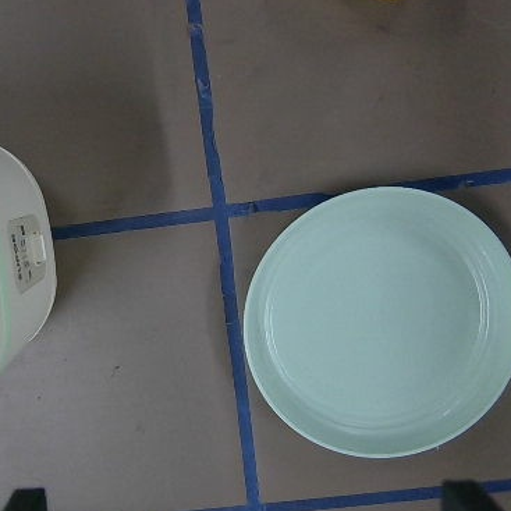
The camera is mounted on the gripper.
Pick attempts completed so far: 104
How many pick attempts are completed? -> 104 pick attempts
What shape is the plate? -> Round and shallow
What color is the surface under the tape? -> Brown
Does the small latch button seen at (29, 251) lie closer than 20 inches to the tips of the claw? -> Yes.
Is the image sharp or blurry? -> It is fairly sharp, with soft, somewhat dim lighting.
